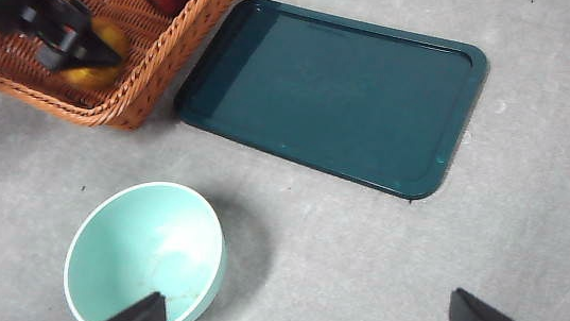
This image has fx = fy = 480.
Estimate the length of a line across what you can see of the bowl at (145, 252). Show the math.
Real size ≈ 12.0 cm
Edge pixels: (68, 252), (225, 260)
Size in the image = √((225 - 68)² + (260 - 252)²) = 157 px
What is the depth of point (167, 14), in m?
0.487
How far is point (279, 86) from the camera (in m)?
0.460
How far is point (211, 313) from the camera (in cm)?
37.8
